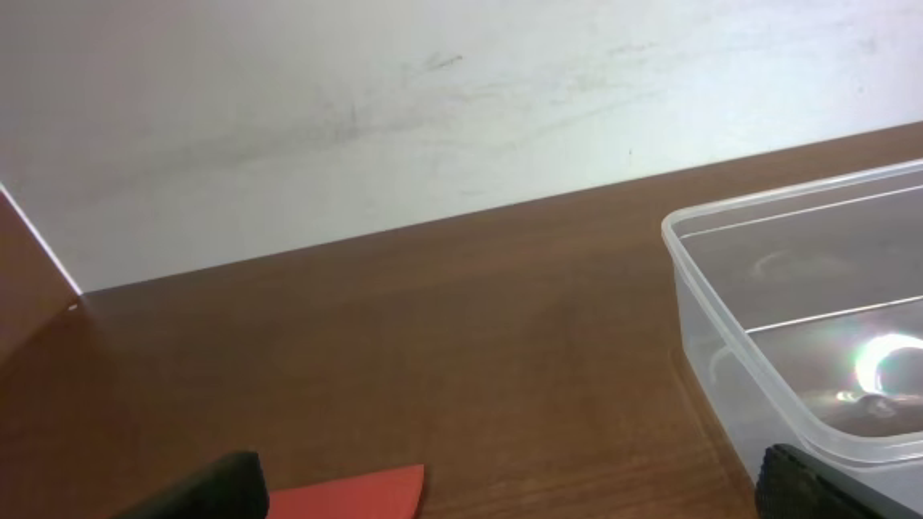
<question>The orange scraper at (344,513), left of the hand or right of it? Reply in plain English.</question>
<answer>It's left for the orange scraper at (344,513).</answer>
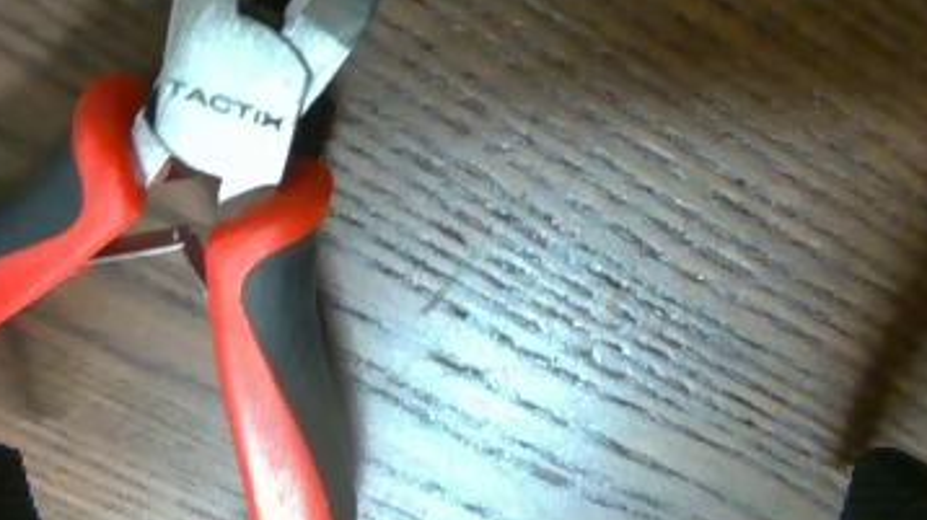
<question>The pliers at (200,130), left of the hand or right of it? Reply in plain English.</question>
<answer>It's left for the pliers at (200,130).</answer>
